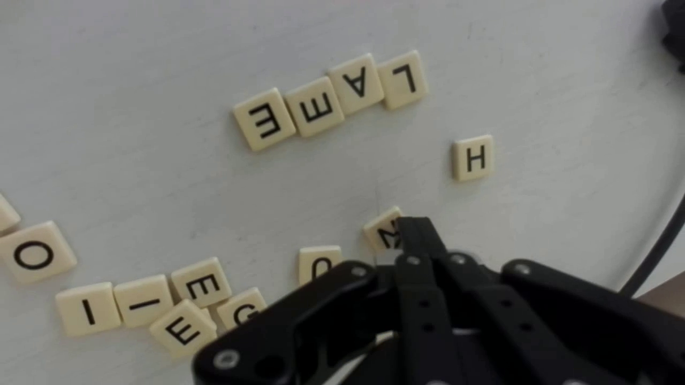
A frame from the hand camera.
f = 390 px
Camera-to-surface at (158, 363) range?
about 166 mm
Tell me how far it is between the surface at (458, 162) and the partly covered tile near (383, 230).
about 46 mm
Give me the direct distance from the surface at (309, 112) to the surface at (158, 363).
about 123 mm
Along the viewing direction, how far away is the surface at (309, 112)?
about 152 mm
